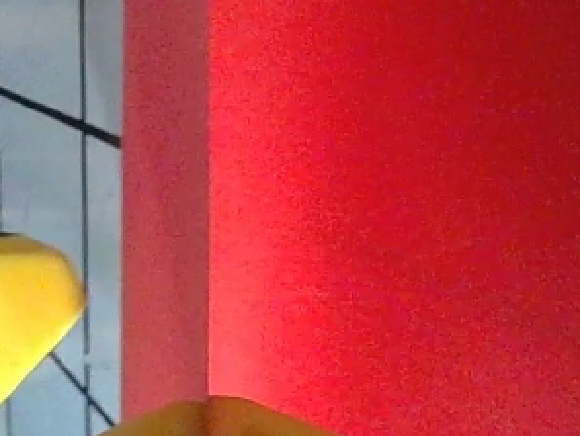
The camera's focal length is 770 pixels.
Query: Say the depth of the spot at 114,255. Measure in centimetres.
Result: Roughly 24.6 centimetres.
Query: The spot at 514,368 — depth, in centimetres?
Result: Roughly 12.8 centimetres.
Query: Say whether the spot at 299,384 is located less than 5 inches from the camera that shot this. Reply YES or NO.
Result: NO.
